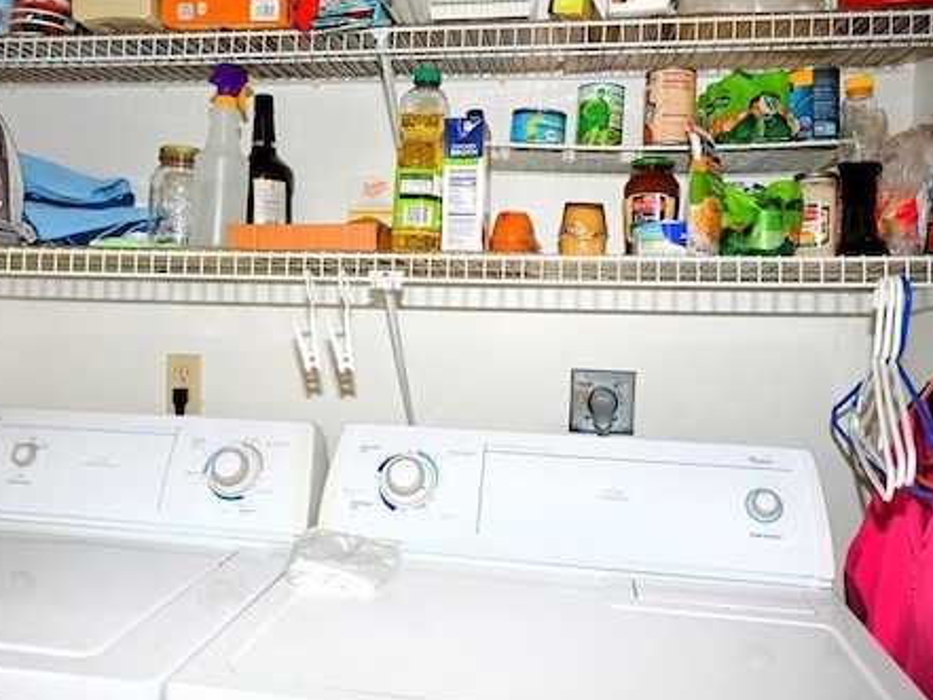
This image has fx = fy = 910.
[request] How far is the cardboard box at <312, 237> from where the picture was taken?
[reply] 1.29 meters.
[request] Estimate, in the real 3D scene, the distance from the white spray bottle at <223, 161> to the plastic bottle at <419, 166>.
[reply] 0.32 meters.
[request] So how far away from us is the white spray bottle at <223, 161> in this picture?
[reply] 1.40 meters.
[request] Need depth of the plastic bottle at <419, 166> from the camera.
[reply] 1.30 meters.
